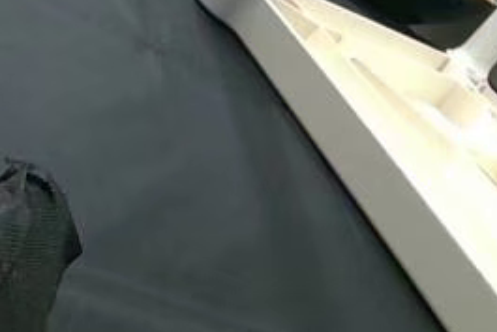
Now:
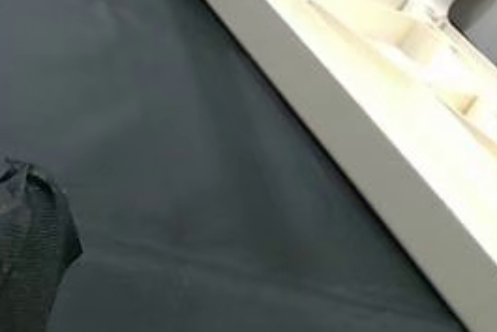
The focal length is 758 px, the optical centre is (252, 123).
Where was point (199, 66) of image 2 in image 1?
[242, 120]
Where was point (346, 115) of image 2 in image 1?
[385, 178]
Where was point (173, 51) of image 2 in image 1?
[218, 104]
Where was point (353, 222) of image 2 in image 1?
[388, 289]
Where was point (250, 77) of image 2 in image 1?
[291, 133]
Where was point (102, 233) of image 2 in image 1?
[143, 290]
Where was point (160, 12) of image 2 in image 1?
[206, 63]
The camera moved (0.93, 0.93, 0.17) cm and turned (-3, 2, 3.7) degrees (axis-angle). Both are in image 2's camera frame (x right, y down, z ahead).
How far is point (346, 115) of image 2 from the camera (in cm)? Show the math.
Match in image 1: (385, 178)
Lens distortion: small
Without the rotation = (385, 178) rotated by (3, -2, -3.7) degrees = (360, 130)
Parallax in y = 130 - 115 = 15 px
Pixels from centre = 130 - 123 = 7 px
Depth = (focal length · move down - pixels from centre · move ahead) / parallax = (758 · 0.93 - 7 · 0.17) / 15 = (704.94 - 1.19) / 15 = 703.75 / 15 = 46.9 cm
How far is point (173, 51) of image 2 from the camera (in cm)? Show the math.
Match in image 1: (218, 104)
Lens distortion: small
Without the rotation = (218, 104) rotated by (3, -2, -3.7) degrees = (189, 67)
Parallax in x = 189 - 173 = 16 px
Pixels from centre = 189 - 252 = -63 px
Depth = (focal length · move right - pixels from centre · move ahead) / parallax = (758 · 0.93 - (-63) · 0.17) / 16 = (704.94 - (-10.71)) / 16 = 715.65 / 16 = 44.7 cm
